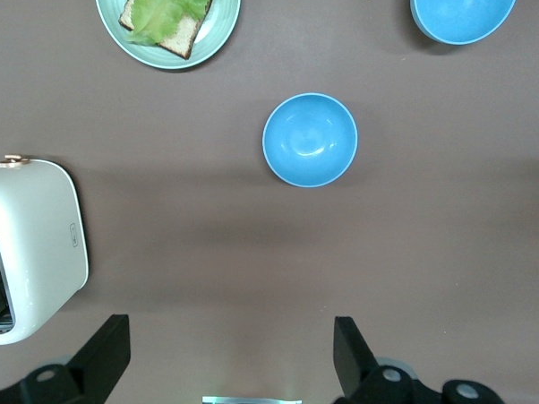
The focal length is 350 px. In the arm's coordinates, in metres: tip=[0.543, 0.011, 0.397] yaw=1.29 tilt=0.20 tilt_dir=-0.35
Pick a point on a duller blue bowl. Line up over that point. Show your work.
Duller blue bowl: pixel (311, 133)
Spot straight below the gripper: (251, 160)
Error right in the image ~ 0.091 m
Error up in the image ~ 0.043 m
Image right, in the arm's axes = (cos(yaw), sin(yaw)) = (cos(1.29), sin(1.29)) = (0.277, 0.961)
Image up, in the arm's axes = (-sin(yaw), cos(yaw)) = (-0.961, 0.277)
Move = error right * image right + error up * image up = 0.091 * (0.277, 0.961) + 0.043 * (-0.961, 0.277) = (-0.016, 0.099) m
Goal = tip + move = (0.543, 0.011) + (-0.016, 0.099) = (0.527, 0.110) m
Distance to move = sqrt((-0.016)**2 + 0.099**2) = 0.100 m
Lined up to begin with (within 0.02 m)? 0.100 >= 0.02, so no
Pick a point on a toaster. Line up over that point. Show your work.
Toaster: pixel (26, 252)
Spot straight below the gripper: (251, 160)
Error right in the image ~ -0.279 m
Error up in the image ~ -0.080 m
Image right, in the arm's axes = (cos(yaw), sin(yaw)) = (cos(1.29), sin(1.29)) = (0.277, 0.961)
Image up, in the arm's axes = (-sin(yaw), cos(yaw)) = (-0.961, 0.277)
Move = error right * image right + error up * image up = -0.279 * (0.277, 0.961) + (-0.080) * (-0.961, 0.277) = (0.000, -0.290) m
Goal = tip + move = (0.543, 0.011) + (0.000, -0.290) = (0.543, -0.279) m
Distance to move = sqrt(0.000**2 + (-0.290)**2) = 0.290 m
Lined up to begin with (within 0.02 m)? 0.290 >= 0.02, so no
